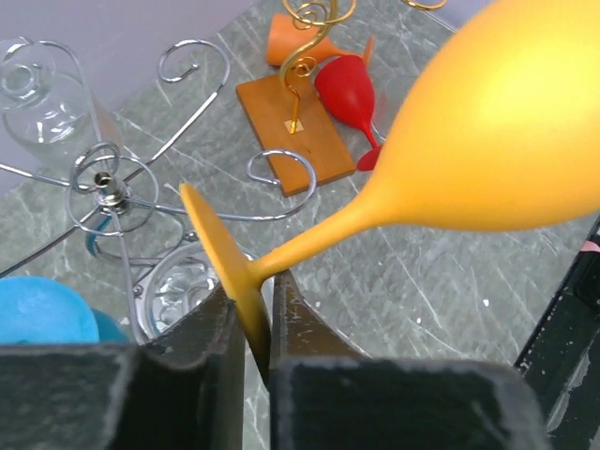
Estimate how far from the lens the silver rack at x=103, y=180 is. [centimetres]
23.6
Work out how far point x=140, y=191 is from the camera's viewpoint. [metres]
0.596
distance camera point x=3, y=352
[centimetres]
3.3
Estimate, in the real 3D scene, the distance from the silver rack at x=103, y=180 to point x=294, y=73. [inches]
20.4
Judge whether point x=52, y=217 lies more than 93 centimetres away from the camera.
no
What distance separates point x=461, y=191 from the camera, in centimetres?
12.4
